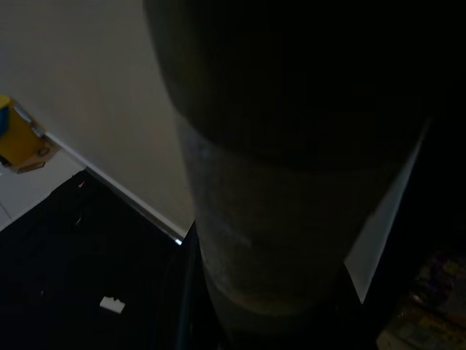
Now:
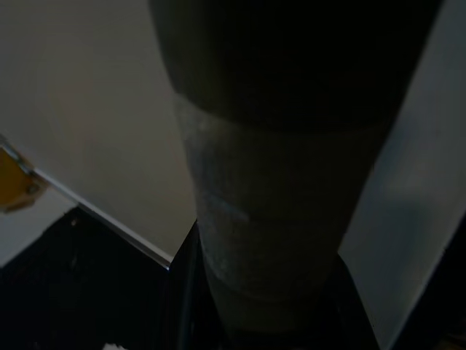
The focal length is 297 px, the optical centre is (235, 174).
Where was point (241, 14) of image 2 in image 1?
on the gripper
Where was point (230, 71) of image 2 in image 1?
on the gripper
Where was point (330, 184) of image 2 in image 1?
on the gripper
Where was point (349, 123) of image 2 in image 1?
on the gripper
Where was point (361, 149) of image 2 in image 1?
on the gripper
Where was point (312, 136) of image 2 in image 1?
on the gripper
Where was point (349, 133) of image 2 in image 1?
on the gripper
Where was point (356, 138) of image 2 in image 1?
on the gripper
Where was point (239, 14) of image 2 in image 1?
on the gripper
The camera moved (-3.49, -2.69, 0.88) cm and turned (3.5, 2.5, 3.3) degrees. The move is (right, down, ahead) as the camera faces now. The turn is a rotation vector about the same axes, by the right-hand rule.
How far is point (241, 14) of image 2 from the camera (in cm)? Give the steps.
Match in image 1: it moves with the camera, so can't triangulate
Estimated depth ≈ 4.0 cm
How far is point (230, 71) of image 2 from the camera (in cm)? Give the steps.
Match in image 1: it moves with the camera, so can't triangulate
Estimated depth ≈ 4.4 cm
